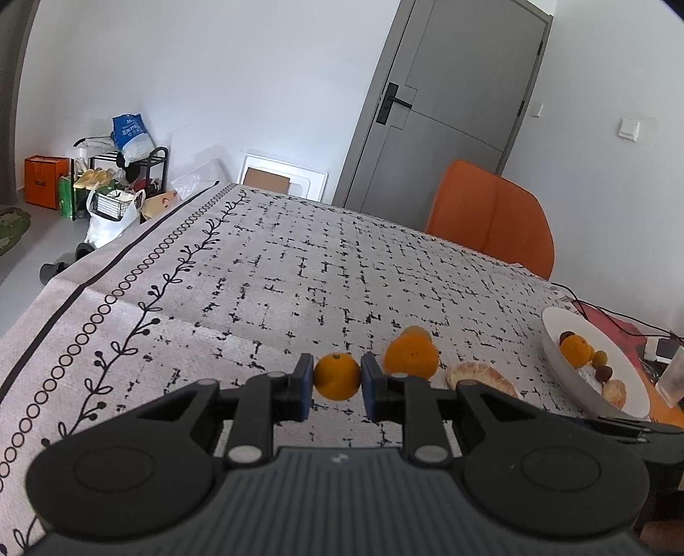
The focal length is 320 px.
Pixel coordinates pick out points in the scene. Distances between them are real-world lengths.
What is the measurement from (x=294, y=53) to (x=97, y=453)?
175.9 cm

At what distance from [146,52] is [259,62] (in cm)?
72.3

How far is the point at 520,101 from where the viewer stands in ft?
4.58

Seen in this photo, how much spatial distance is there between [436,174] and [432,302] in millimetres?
1527

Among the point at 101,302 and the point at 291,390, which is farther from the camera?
the point at 101,302

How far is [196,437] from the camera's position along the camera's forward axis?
6.6 cm

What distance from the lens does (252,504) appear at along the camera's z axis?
44mm

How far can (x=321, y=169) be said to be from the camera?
5.361 ft

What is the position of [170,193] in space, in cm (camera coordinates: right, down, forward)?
(-91.0, -49.6, 149.0)

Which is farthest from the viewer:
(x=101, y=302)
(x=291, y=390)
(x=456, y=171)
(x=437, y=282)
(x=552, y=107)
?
(x=552, y=107)

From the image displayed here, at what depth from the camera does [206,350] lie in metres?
0.19

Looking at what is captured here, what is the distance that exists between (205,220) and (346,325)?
0.710 ft

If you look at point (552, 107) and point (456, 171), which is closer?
point (456, 171)

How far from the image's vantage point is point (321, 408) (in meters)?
0.19

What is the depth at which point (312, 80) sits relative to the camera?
54.33 inches

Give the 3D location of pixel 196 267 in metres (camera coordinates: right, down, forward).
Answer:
(-0.127, -0.016, 0.263)

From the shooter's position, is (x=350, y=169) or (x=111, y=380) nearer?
(x=111, y=380)

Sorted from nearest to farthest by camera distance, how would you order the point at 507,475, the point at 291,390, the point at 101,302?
the point at 507,475 < the point at 291,390 < the point at 101,302

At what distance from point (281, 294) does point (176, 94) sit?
69.03 inches

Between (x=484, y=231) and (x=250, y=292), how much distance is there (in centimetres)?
76.6

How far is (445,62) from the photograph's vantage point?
1314 millimetres

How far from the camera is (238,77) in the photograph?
134.8 centimetres

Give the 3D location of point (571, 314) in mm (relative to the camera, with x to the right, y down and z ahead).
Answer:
(333, 40, 368)
